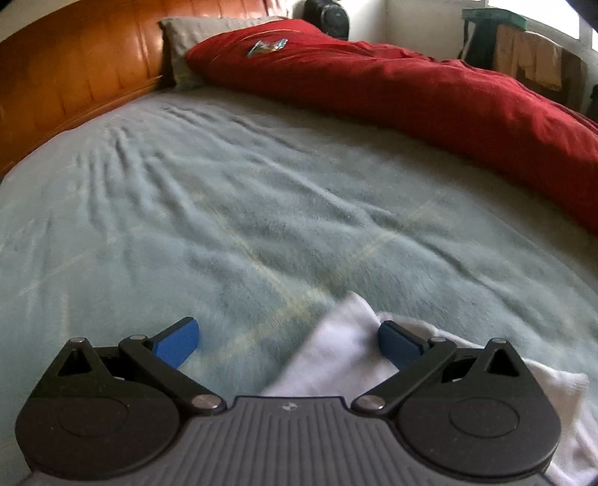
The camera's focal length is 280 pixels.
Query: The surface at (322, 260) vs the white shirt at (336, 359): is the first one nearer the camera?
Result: no
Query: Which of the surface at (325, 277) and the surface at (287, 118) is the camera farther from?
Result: surface at (287, 118)
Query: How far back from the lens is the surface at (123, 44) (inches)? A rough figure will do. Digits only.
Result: 27
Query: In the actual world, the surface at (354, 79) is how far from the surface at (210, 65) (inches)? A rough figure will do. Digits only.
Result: 22
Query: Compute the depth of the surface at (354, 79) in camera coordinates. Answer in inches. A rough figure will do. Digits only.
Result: 14
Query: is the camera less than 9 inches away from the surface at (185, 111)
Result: no
